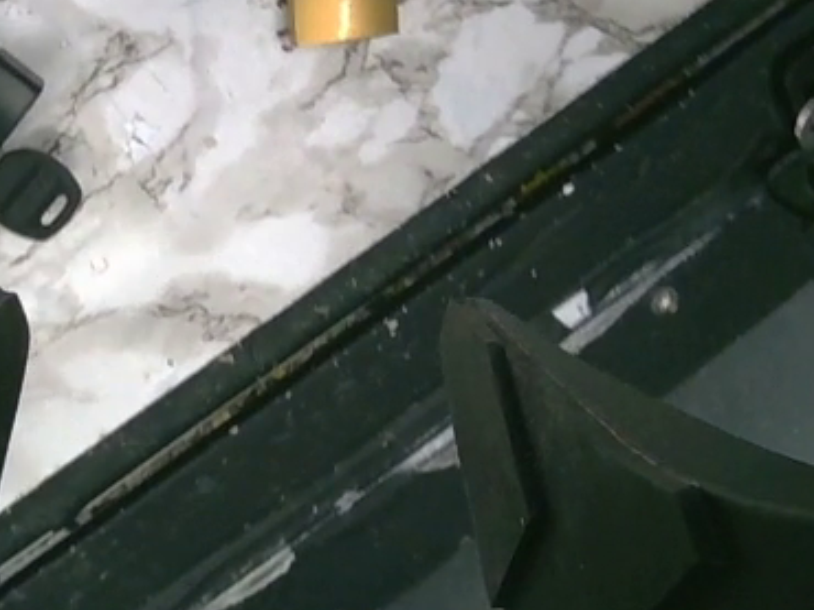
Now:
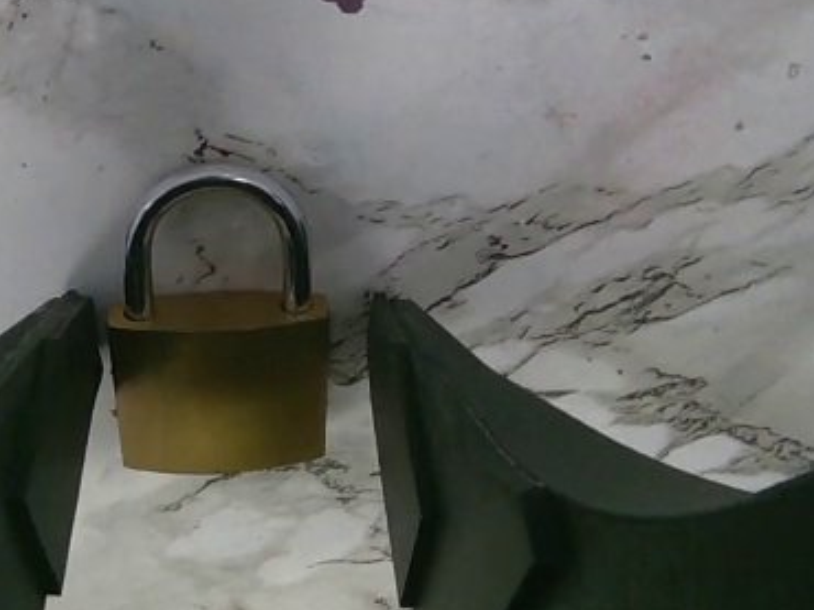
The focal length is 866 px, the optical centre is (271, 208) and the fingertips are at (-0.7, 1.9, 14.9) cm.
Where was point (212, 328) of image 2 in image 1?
out of view
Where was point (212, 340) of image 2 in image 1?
out of view
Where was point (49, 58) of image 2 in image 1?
out of view
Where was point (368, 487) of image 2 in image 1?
[415, 79]
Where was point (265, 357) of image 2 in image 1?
out of view
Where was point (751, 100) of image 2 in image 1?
out of view
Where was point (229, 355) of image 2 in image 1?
out of view
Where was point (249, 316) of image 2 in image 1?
out of view
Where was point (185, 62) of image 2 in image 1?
out of view
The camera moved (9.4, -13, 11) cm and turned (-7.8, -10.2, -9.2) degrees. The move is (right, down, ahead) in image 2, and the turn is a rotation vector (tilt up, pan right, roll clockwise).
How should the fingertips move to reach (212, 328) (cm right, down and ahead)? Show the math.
Same point in image 1: out of view, so can't triangulate
Estimated depth ~ 14.0 cm
Right of the camera = (x - centre x) * depth / focal length = (212 - 271) * 14.0 / 866 = -1.0 cm
Down from the camera = (y - centre y) * depth / focal length = (328 - 208) * 14.0 / 866 = 1.9 cm
Offset = (right, down, depth) - fingertips = (-1.0, 1.9, 14.0) - (-0.7, 1.9, 14.9) = (-0.3, 0.0, -0.9) cm
Is that point where the fingertips would close? yes
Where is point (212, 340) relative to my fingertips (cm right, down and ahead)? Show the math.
Same point in image 1: out of view, so can't triangulate
Estimated depth ~ 14.0 cm
Right of the camera = (x - centre x) * depth / focal length = (212 - 271) * 14.0 / 866 = -1.0 cm
Down from the camera = (y - centre y) * depth / focal length = (340 - 208) * 14.0 / 866 = 2.1 cm
Offset = (right, down, depth) - fingertips = (-1.0, 2.1, 14.0) - (-0.7, 1.9, 14.9) = (-0.3, 0.2, -0.9) cm
Is that point where the fingertips would close? yes
